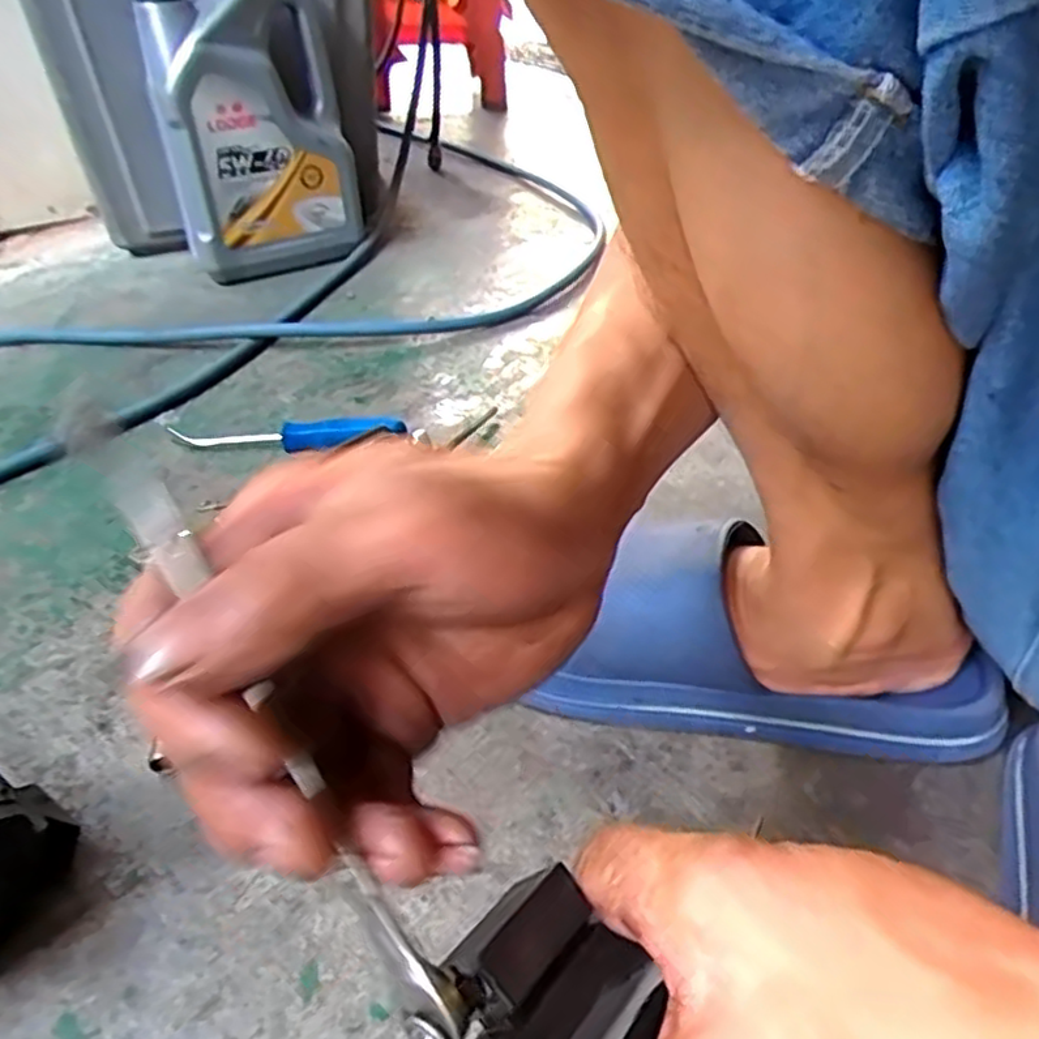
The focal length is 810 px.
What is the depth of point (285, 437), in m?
0.656
